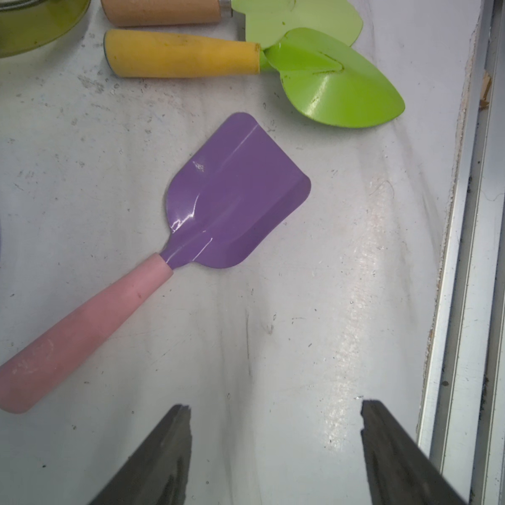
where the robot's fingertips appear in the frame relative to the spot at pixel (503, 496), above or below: Above
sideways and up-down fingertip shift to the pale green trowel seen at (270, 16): 0.4 centimetres right / 13.8 centimetres up
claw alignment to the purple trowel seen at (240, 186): 1.6 centimetres left / 4.1 centimetres up
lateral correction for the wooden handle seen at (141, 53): Left
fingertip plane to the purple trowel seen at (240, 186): 12.4 centimetres
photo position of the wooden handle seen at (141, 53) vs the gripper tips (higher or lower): Higher
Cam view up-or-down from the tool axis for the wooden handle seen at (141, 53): Up
